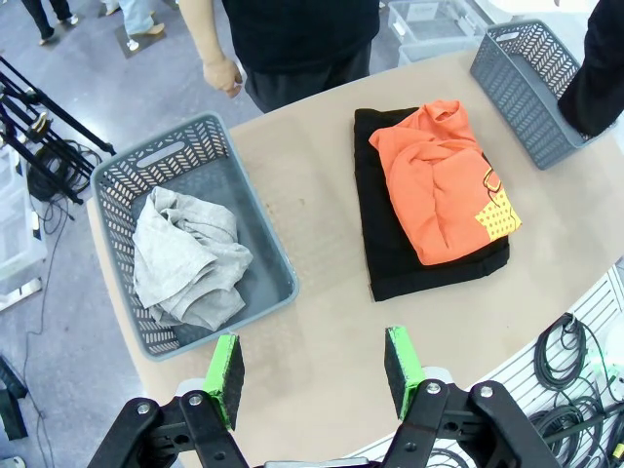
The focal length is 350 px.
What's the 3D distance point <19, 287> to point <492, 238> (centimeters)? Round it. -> They're about 202 cm apart.
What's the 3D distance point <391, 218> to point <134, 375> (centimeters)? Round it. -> They're about 132 cm apart.
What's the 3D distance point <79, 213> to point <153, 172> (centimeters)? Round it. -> They're about 129 cm apart.
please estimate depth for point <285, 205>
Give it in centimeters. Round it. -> The camera is 58 cm from point <285, 205>.
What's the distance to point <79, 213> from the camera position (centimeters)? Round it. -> 149 cm or so.
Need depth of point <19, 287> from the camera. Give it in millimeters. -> 1380 mm, roughly.
